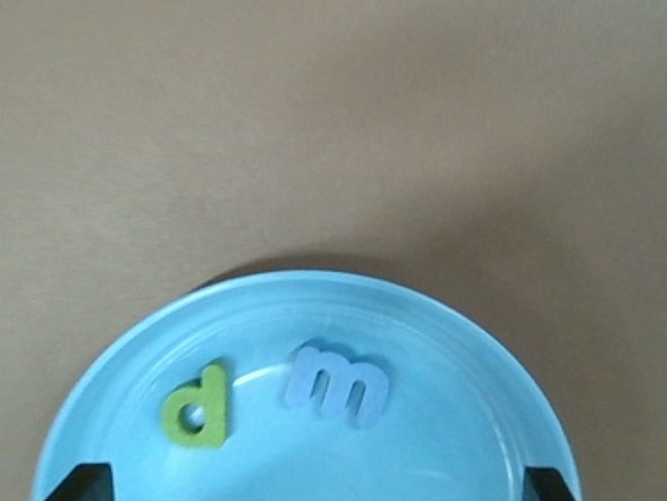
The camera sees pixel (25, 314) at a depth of 10.6 inches.
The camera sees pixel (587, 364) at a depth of 10.5 inches.
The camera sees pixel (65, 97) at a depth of 10.1 inches.
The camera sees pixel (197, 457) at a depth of 10.7 inches.
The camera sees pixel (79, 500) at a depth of 5.3 inches.
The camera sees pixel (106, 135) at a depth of 10.2 inches.
